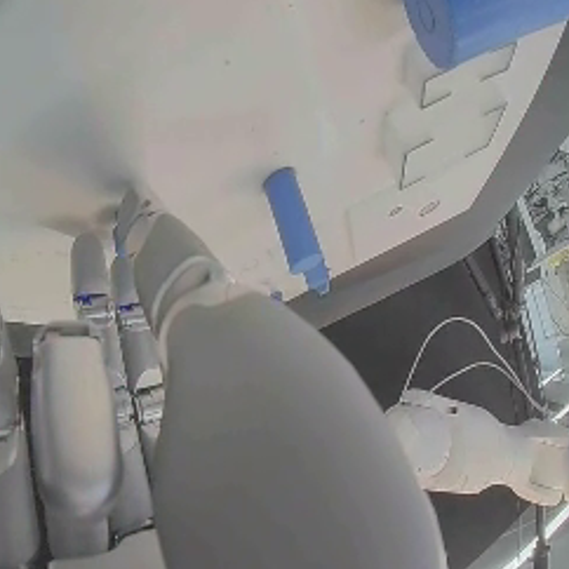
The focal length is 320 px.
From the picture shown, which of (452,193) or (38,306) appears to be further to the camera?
(452,193)

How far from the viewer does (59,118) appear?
89 millimetres

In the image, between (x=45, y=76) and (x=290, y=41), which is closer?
(x=45, y=76)

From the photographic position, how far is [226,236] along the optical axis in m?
0.210

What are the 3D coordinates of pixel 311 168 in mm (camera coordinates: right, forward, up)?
(16, 181, 53)

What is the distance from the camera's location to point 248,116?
0.432 feet

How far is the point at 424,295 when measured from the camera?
30.15 inches

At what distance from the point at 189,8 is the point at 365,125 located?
0.108 meters

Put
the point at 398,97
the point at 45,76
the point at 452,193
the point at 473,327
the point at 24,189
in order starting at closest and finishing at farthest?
1. the point at 45,76
2. the point at 24,189
3. the point at 398,97
4. the point at 452,193
5. the point at 473,327

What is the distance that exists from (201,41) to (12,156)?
7.7 centimetres

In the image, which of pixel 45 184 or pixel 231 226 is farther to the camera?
pixel 231 226

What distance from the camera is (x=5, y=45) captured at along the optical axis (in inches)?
2.34

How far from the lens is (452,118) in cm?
15.7

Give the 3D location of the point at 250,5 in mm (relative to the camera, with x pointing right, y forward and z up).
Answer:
(-7, 91, 73)

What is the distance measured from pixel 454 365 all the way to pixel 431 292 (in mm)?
152

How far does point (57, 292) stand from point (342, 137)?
19.5cm

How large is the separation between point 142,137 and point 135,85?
0.072 ft

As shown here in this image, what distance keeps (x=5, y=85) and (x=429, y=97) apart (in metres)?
0.169

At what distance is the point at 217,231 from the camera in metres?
0.200

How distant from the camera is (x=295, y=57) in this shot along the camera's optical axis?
0.115 m

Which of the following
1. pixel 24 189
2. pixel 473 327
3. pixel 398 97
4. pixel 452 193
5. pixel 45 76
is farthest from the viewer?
pixel 473 327

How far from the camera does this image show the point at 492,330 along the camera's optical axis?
0.741m

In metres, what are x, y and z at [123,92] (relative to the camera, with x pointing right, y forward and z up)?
(-0.053, 0.096, 0.055)
